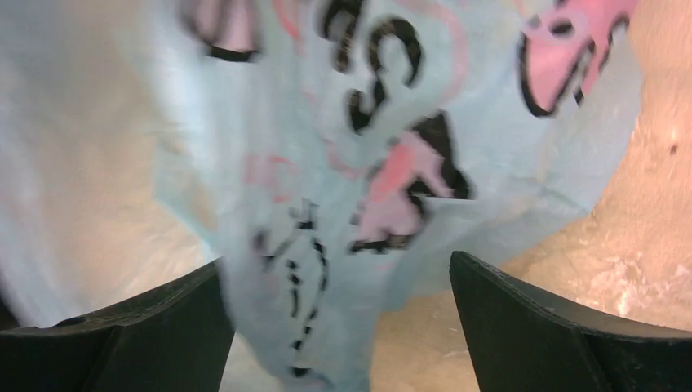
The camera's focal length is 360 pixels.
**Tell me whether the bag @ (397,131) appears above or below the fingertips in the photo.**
Above.

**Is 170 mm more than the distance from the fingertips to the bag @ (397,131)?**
Yes.

